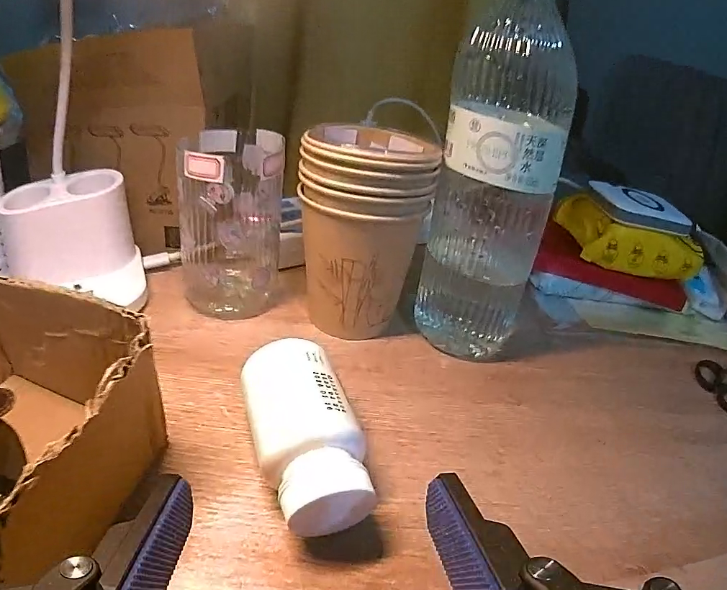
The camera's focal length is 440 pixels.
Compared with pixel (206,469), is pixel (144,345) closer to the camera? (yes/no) yes
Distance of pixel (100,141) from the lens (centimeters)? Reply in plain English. The camera is 26.1 cm from pixel (100,141).
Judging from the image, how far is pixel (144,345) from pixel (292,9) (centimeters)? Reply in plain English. About 32.5 cm.
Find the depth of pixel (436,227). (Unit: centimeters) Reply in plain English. 23.8 cm or so.
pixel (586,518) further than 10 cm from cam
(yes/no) yes
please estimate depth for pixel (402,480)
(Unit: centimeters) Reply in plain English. I'd estimate 18.2 cm.
